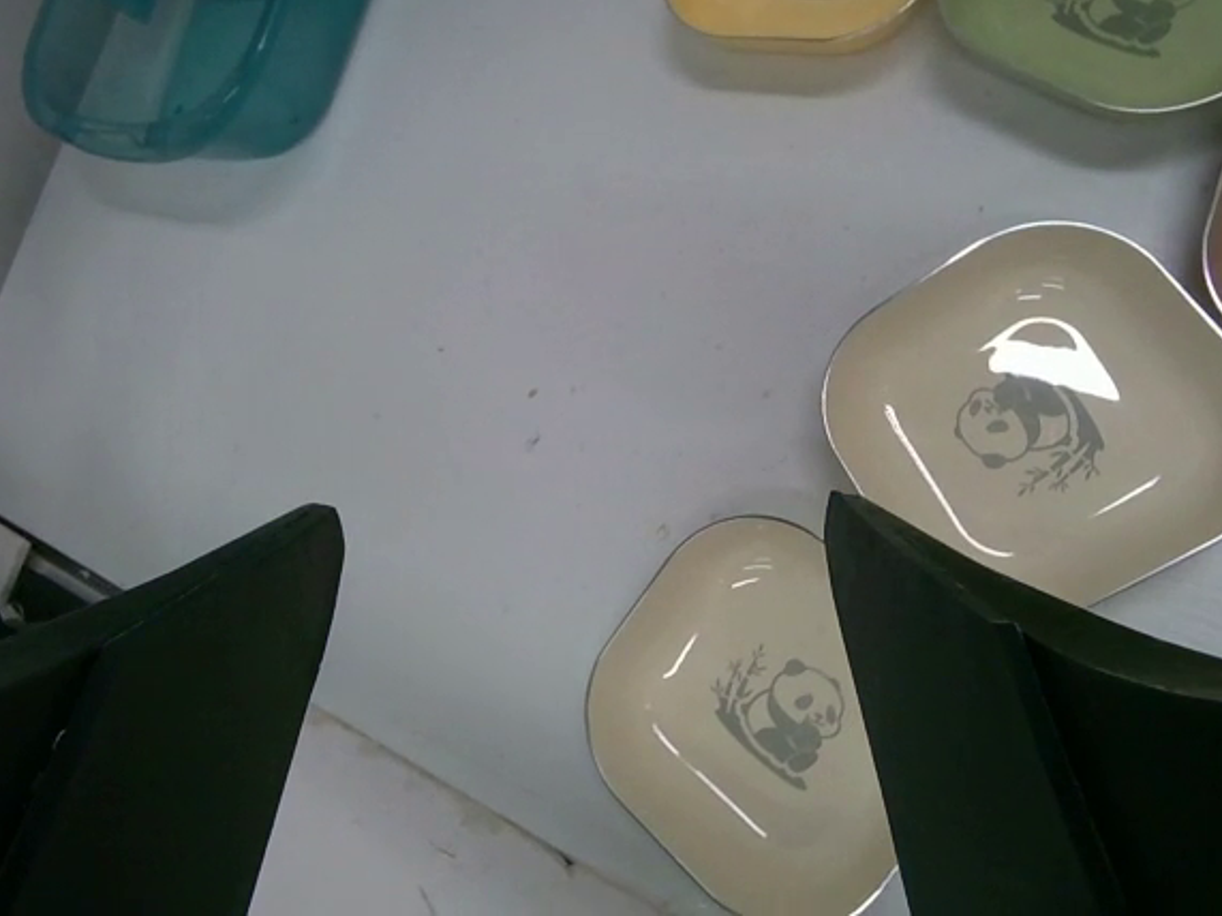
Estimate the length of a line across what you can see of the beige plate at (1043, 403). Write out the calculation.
True size ≈ 14.5 cm
Edge pixels: (949, 264), (1151, 572)
Apparent size = √((1151 − 949)² + (572 − 264)²) = 368 px
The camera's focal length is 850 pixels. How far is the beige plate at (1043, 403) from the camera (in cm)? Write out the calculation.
Depth = focal length × true size ÷ apparent size = 850 × 14.5 ÷ 368 = 33.5 cm
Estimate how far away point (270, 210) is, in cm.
58.0
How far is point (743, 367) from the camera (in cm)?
41.4
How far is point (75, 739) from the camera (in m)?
0.076
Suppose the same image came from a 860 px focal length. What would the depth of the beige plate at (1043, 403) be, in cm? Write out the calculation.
Depth = focal length × true size ÷ apparent size = 860 × 14.5 ÷ 368 = 33.9 cm
